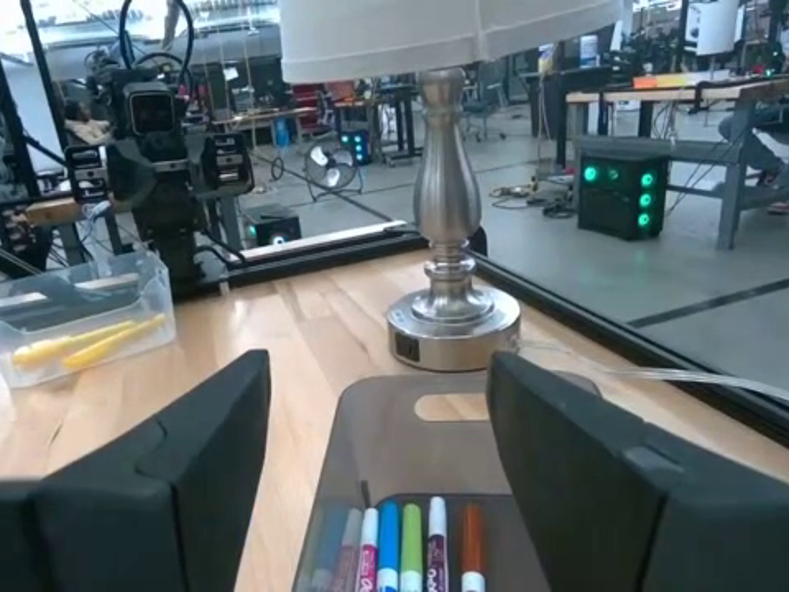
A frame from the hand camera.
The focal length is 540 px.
Operator: tool tip to the blue marker located at (388, 510), in tool frame
Robot: 25 mm right, then 168 mm down, then 149 mm forward
